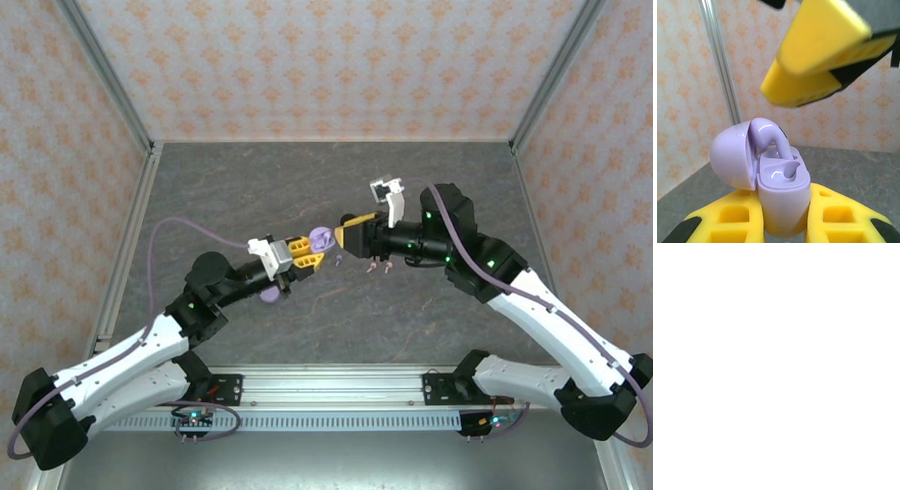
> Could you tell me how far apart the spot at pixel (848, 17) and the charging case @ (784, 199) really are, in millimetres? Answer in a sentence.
It comes to 76 mm.
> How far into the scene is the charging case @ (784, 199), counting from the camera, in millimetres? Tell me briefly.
Maybe 66 mm.
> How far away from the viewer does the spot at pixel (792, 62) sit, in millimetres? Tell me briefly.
Around 92 mm.
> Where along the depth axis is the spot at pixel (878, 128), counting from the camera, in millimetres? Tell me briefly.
684 mm or so.
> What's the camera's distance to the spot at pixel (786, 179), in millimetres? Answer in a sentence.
I'd say 78 mm.
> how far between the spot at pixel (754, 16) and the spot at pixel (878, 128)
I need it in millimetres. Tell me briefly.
Approximately 599 mm.
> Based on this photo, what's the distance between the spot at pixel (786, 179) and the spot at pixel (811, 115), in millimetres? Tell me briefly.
About 718 mm apart.
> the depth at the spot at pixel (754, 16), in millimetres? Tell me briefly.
Approximately 729 mm.
